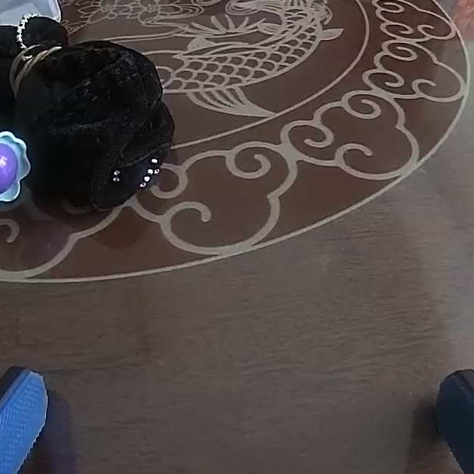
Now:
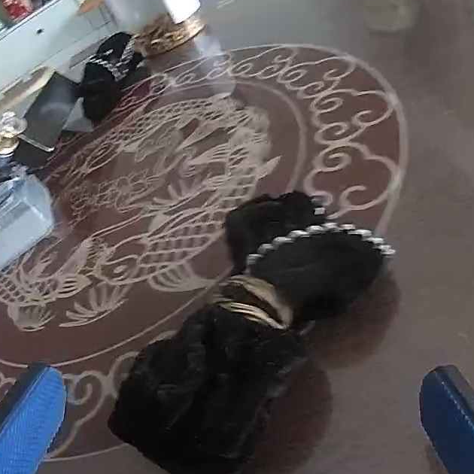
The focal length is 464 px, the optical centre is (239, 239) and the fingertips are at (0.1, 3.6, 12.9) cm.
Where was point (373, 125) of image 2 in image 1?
[437, 39]
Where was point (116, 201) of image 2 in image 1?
[140, 15]
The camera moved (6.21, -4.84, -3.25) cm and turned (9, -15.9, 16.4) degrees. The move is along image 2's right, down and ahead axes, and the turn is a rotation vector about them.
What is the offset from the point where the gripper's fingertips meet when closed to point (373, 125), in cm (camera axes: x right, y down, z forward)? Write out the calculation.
In image 1: (437, 39)
Lens distortion: too large to triangulate
Estimated depth ≈ 23.0 cm
Right of the camera ≈ 7.0 cm
Down from the camera ≈ -6.0 cm
Offset = (right, down, depth) - fingertips = (7.0, -6.0, 23.0) - (0.1, 3.6, 12.9) = (6.9, -9.6, 10.1) cm
Between the fingers? no
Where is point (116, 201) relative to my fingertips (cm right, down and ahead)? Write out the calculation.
In image 1: (140, 15)
Lens distortion: too large to triangulate
Estimated depth ≈ 28.0 cm
Right of the camera ≈ -7.6 cm
Down from the camera ≈ -2.4 cm
Offset = (right, down, depth) - fingertips = (-7.6, -2.4, 28.0) - (0.1, 3.6, 12.9) = (-7.7, -6.0, 15.1) cm
Between the fingers? no
